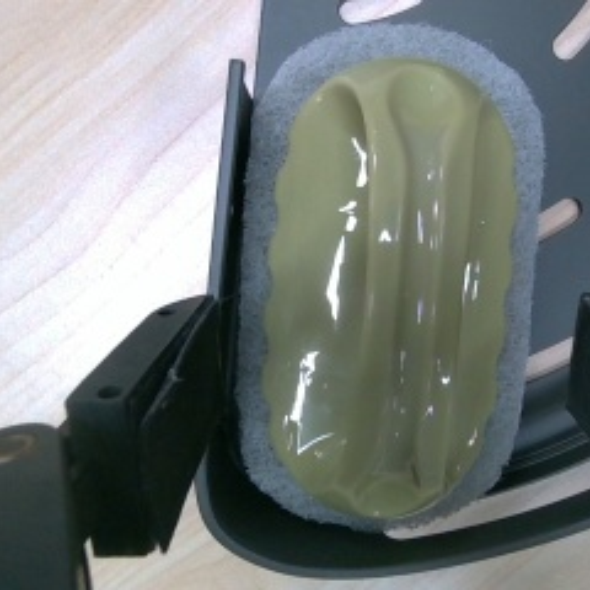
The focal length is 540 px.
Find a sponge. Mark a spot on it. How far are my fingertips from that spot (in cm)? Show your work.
Where the fingertips would meet: at (389, 330), depth ≈ 11.4 cm
Sponge: at (352, 45), depth ≈ 13.7 cm
Forward = object depth - fingertip depth = 13.7 - 11.4 = 2.3 cm
Right of the fingertips ≈ -0.7 cm
Down from the fingertips ≈ -7.2 cm
Distance = sqrt(forward^2 + right^2 + down^2) = sqrt(2.3^2 + (-0.7)^2 + (-7.2)^2) = 7.6 cm
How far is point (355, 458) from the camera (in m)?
0.128
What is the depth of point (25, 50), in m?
0.153
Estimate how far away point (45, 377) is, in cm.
16.5
